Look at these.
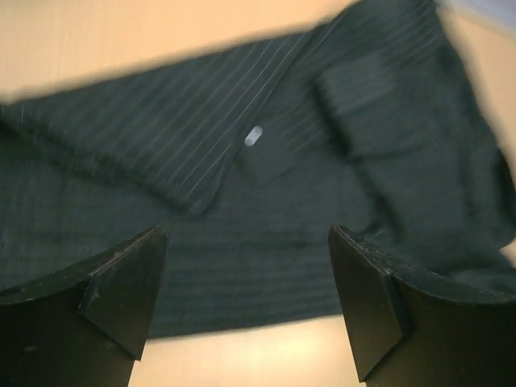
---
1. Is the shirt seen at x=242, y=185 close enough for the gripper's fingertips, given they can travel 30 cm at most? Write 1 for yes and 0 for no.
1
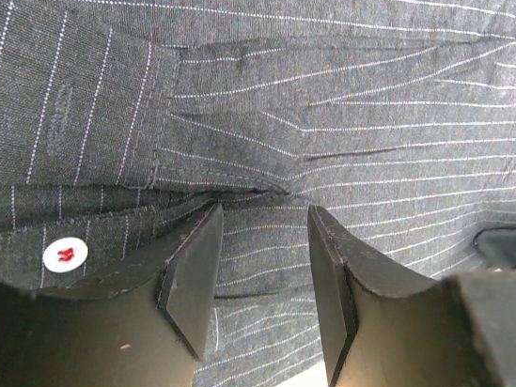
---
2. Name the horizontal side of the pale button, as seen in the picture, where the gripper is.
Right
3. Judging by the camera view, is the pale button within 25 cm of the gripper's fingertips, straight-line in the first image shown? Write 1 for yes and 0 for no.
1
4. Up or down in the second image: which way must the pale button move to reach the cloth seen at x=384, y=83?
Up
